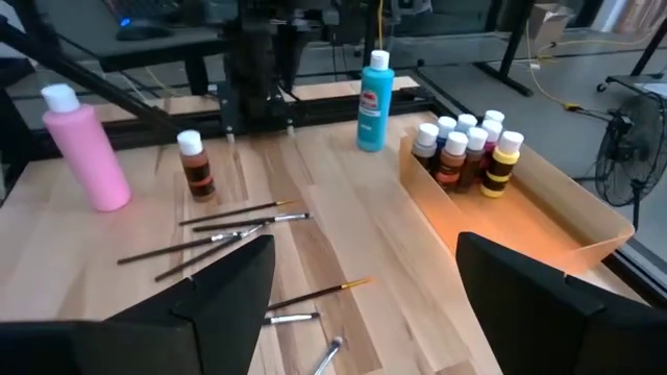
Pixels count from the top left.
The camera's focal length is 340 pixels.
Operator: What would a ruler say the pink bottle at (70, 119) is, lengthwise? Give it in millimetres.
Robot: 163 millimeters
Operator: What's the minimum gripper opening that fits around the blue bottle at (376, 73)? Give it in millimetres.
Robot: 48 millimeters
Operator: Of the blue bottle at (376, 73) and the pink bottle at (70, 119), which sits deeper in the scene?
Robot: the blue bottle
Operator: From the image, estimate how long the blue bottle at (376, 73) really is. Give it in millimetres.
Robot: 167 millimeters
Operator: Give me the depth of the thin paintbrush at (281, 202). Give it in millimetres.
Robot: 480 millimeters
